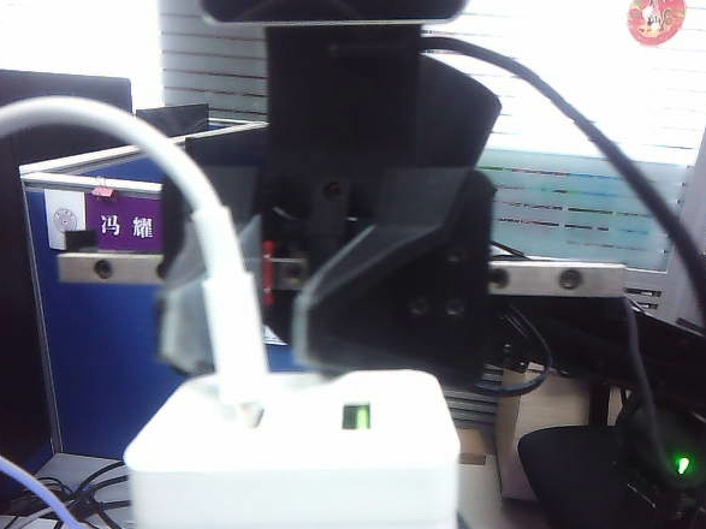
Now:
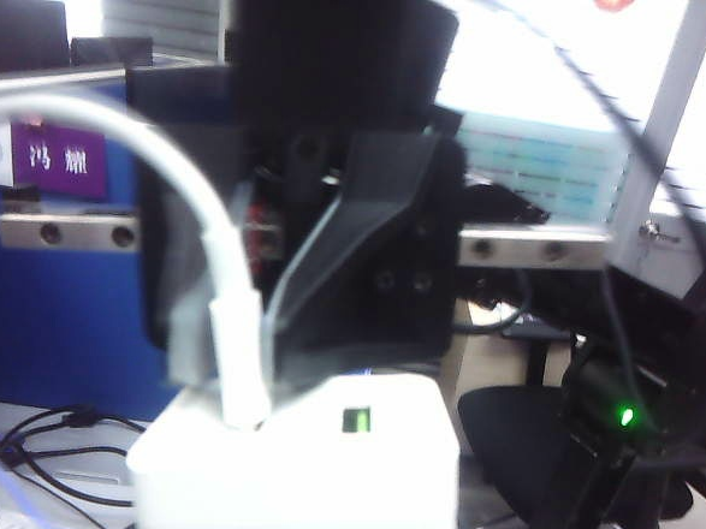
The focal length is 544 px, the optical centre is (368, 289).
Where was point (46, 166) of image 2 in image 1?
[115, 232]
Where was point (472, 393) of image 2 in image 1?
[532, 434]
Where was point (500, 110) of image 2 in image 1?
[545, 147]
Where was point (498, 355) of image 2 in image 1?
[558, 394]
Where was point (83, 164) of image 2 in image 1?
[149, 229]
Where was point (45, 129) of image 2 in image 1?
[115, 199]
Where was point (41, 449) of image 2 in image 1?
[111, 499]
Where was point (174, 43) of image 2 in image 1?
[229, 106]
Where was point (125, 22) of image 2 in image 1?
[184, 90]
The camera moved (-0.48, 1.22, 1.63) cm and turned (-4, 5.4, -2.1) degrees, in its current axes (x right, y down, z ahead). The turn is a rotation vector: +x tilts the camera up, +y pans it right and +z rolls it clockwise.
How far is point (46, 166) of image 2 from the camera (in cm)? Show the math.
In image 1: (115, 232)
Lens distortion: small
Without the rotation = (115, 232) rotated by (4, -5.4, 2.1) degrees = (50, 178)
Parallax in y = 178 - 166 = 12 px
Pixels from centre = 178 - 289 = -111 px
Depth = (focal length * move down - pixels from centre * move ahead) / parallax = (544 * 1.22 - (-111) * 1.63) / 12 = (663.68 - (-180.93)) / 12 = 844.61 / 12 = 70.4 cm
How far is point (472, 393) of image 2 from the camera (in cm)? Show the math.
In image 1: (532, 434)
Lens distortion: small
Without the rotation = (532, 434) rotated by (4, -5.4, 2.1) degrees = (471, 396)
Parallax in y = 396 - 393 = 3 px, too small to triangulate
Depth ~ 180.8 cm
